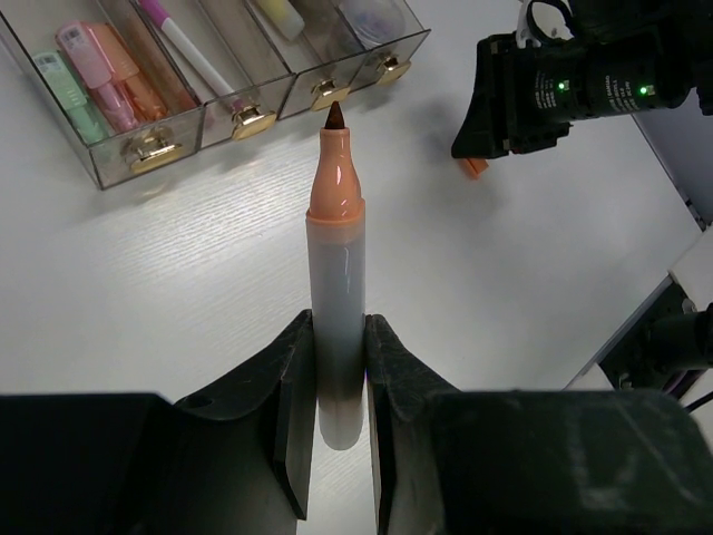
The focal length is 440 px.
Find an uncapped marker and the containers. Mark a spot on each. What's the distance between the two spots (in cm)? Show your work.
Uncapped marker: at (338, 269), depth ≈ 11.4 cm
Containers: at (145, 151), depth ≈ 30.1 cm
Offset across the image ≈ 16.6 cm
Depth offset = 30.1 - 11.4 = 18.7 cm
Total distance = √(offset across the image² + depth offset²) = √(16.6² + 18.7²) = 25.0 cm
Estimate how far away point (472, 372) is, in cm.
40.7
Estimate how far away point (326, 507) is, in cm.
31.7
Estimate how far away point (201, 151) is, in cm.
35.4
